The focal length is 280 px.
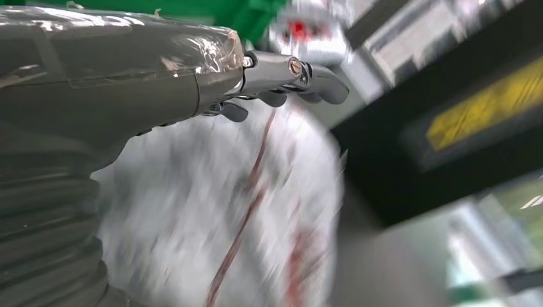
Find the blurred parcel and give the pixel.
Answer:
[243, 218]

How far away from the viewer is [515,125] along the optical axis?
23.3cm
